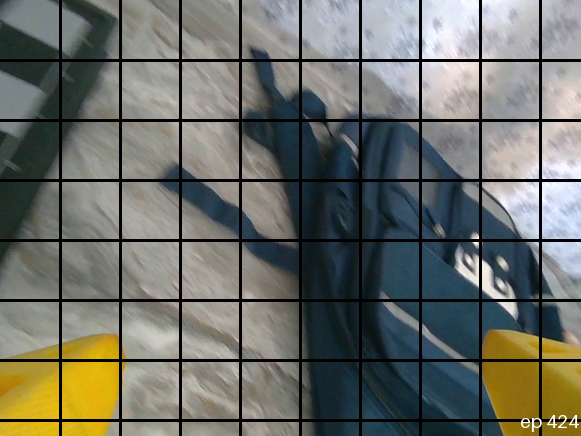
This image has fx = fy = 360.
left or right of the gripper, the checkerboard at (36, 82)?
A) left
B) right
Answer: A
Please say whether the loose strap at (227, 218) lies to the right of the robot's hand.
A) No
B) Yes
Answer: A
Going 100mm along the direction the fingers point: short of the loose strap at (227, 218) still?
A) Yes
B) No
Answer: A
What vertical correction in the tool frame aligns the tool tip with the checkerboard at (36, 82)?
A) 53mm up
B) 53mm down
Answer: A
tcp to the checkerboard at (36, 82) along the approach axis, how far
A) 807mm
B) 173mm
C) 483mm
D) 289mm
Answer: B
